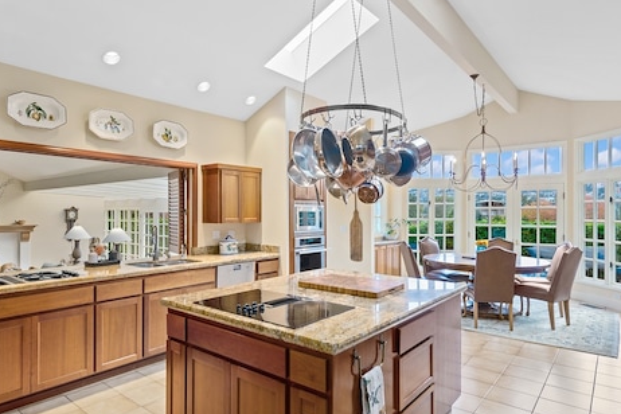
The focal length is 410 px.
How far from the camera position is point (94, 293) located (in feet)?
10.3

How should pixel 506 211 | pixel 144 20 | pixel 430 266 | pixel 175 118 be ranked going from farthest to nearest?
pixel 506 211 > pixel 430 266 > pixel 175 118 > pixel 144 20

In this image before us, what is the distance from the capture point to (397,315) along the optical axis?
2064 mm

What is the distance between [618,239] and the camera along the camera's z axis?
5974mm

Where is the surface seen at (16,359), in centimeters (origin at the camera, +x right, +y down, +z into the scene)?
(-205, 106, 271)

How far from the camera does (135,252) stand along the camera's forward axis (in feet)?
13.6

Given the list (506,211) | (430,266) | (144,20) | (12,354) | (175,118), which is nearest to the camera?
(12,354)

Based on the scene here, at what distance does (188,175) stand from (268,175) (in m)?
0.98

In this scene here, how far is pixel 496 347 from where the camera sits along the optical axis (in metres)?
4.30

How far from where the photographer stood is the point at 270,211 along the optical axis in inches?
200

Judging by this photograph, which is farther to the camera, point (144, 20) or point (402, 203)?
point (402, 203)

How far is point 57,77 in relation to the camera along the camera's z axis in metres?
3.41

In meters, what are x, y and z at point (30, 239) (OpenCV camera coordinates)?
(-2.38, 0.28, 3.29)

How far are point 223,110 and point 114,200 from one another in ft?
5.53

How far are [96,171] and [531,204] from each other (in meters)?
6.45

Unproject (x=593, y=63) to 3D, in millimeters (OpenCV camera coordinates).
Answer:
(2922, -1498, 4571)

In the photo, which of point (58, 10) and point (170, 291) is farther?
point (170, 291)

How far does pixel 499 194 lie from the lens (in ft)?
24.0

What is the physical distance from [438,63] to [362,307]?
158 inches

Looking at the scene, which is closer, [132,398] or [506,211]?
[132,398]

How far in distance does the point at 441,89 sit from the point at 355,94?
1333mm

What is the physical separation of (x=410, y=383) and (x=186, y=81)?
345 centimetres

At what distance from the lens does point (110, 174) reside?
3930mm
